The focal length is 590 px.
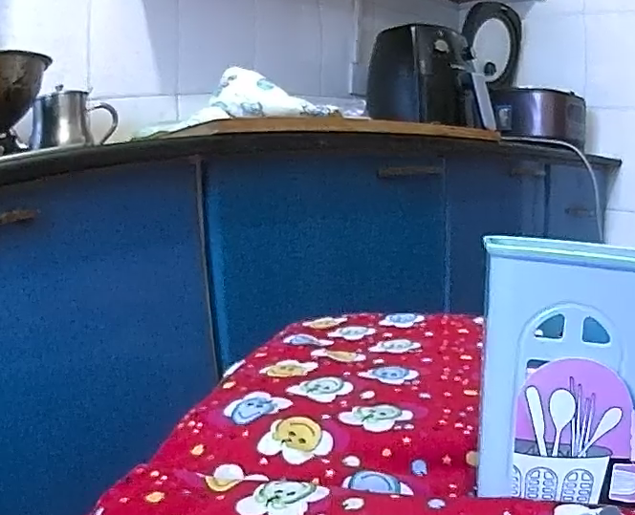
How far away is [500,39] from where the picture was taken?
1.600 m

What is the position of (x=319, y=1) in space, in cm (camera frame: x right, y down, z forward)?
(-2.0, -66.8, 142.8)

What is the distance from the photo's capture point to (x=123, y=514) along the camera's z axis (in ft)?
0.790

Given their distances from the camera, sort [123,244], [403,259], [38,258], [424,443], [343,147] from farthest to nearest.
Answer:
[403,259], [343,147], [123,244], [38,258], [424,443]

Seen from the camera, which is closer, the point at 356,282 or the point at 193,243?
the point at 193,243

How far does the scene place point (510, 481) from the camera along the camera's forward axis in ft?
0.775

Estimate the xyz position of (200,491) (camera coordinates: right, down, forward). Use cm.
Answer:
(-5.9, 10.9, 26.7)

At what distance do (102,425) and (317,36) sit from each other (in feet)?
3.701

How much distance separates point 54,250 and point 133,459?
0.842 ft

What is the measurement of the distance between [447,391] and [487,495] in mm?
121

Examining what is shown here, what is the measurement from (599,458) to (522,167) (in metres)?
1.039

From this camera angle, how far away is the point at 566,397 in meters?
0.220

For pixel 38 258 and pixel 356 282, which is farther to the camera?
pixel 356 282

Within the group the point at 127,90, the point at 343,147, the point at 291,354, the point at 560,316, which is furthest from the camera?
the point at 127,90

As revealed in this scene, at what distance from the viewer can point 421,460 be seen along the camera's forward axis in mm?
296

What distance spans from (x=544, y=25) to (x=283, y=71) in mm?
803

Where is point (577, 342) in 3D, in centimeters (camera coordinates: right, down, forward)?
(10.4, 3.1, 22.1)

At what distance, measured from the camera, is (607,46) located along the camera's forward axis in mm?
1471

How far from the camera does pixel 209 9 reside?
1234 mm

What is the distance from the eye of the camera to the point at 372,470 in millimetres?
285

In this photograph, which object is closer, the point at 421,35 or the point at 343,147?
the point at 343,147

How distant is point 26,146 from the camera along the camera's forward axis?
956 mm

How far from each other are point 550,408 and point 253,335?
56.2cm
